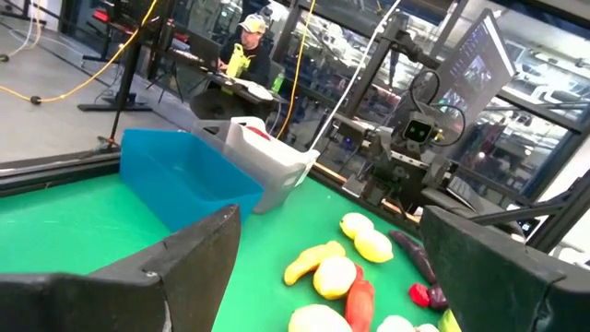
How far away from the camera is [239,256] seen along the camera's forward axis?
1.272ft

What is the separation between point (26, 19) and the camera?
129.22 inches

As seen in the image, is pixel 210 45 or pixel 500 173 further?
pixel 500 173

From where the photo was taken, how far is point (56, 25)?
339.2cm

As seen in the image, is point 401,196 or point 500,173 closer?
point 401,196

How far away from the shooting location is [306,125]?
359.4 centimetres

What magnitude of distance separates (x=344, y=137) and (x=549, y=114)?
293.0 centimetres

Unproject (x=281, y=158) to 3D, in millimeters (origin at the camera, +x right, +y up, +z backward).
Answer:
(-33, 22, -604)

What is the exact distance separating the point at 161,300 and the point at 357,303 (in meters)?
0.335

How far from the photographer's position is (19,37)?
3045 millimetres

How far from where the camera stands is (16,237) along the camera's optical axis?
0.271 m

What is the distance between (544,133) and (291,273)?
3.643 metres

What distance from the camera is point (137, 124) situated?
8.154ft

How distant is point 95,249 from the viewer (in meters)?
0.298

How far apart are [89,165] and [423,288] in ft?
1.723

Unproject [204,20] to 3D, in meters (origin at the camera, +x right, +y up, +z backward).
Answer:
(-1.087, 1.722, -3.447)

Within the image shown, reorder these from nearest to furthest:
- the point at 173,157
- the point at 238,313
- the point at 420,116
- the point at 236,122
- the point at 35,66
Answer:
the point at 238,313, the point at 173,157, the point at 420,116, the point at 236,122, the point at 35,66

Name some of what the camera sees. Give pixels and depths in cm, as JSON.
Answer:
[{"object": "table", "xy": [212, 253], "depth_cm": 8.7}]
